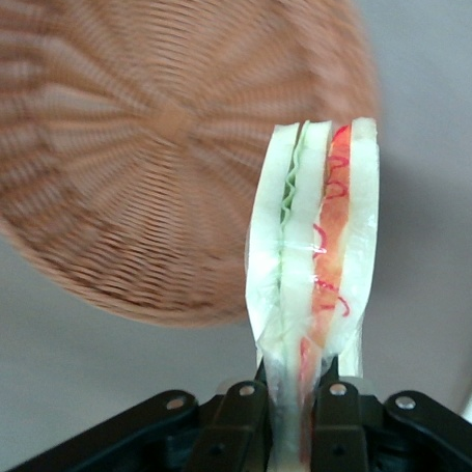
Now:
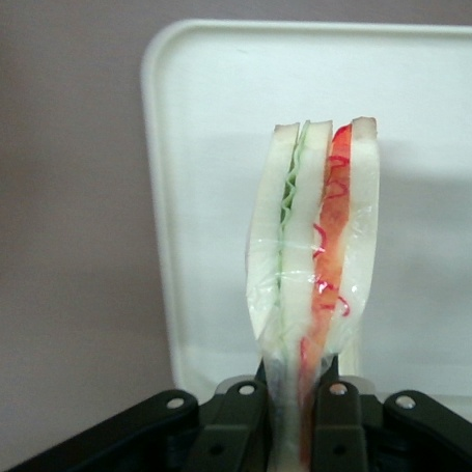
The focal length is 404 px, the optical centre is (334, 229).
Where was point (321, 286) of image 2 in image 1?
moved
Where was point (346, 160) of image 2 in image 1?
moved
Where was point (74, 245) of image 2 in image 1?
[422, 302]
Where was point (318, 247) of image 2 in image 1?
moved
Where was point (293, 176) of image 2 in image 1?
moved
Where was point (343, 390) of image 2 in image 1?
on the gripper
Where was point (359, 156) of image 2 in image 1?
moved
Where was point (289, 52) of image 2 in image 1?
out of view
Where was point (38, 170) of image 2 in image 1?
[426, 242]
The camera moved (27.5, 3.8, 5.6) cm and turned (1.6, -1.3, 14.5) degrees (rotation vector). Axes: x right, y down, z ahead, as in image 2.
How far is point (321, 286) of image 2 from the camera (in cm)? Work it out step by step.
In image 1: it moved, so can't triangulate
Depth: about 13.7 cm
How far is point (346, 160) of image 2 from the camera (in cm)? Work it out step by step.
In image 1: it moved, so can't triangulate
Depth: about 16.1 cm
